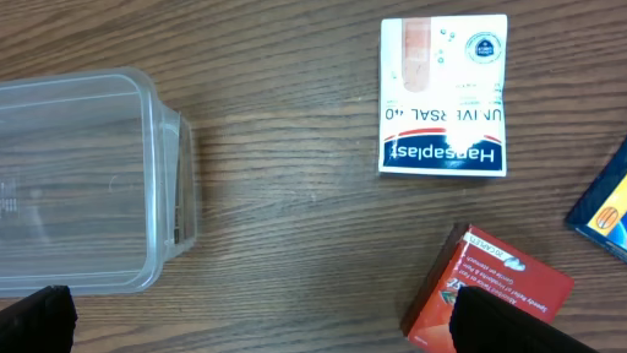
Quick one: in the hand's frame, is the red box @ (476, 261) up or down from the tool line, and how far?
down by 3.6 inches

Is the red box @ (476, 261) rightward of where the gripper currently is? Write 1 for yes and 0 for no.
1

